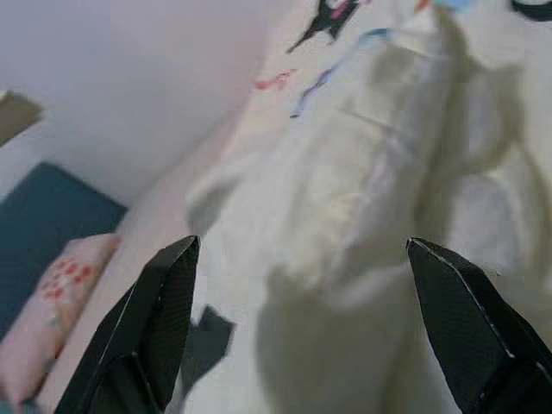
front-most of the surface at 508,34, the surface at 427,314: The surface at 427,314
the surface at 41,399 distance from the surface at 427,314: 1.117 m
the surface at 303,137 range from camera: 0.175 m
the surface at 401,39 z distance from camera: 0.194 m
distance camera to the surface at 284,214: 0.147 m
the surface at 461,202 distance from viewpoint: 0.161 m
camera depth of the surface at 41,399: 0.891 m
